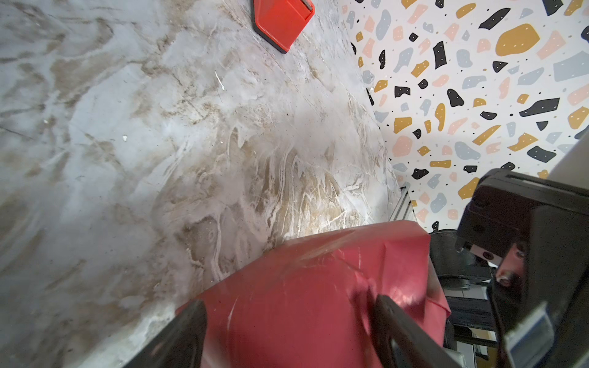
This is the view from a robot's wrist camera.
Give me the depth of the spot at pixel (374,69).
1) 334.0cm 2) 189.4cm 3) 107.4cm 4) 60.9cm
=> 4) 60.9cm
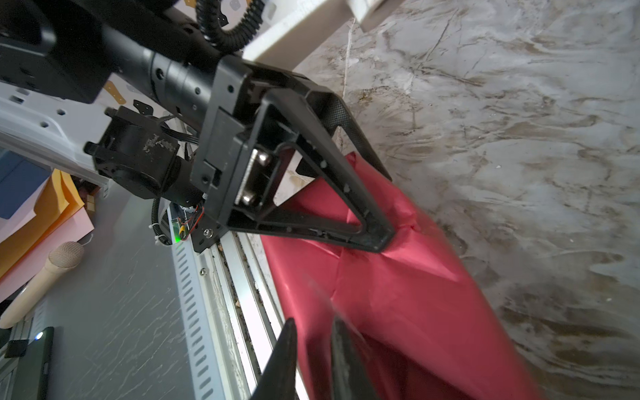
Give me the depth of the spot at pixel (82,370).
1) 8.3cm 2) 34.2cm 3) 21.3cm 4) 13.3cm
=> 2) 34.2cm
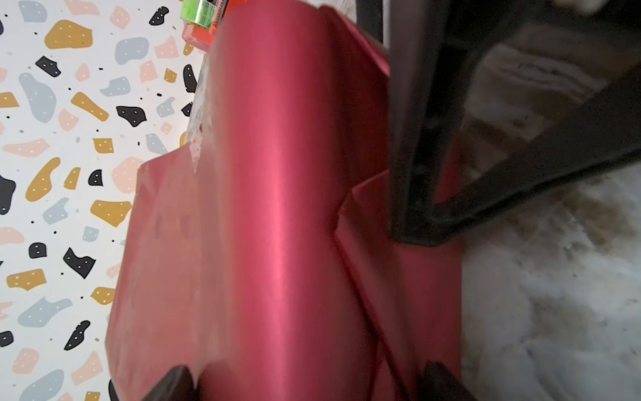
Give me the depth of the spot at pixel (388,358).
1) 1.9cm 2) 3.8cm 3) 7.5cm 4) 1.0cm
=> 3) 7.5cm
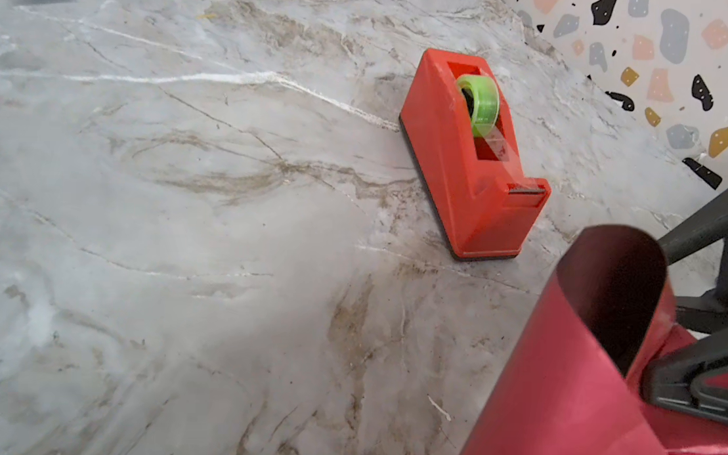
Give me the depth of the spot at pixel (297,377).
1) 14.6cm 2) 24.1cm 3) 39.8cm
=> 2) 24.1cm
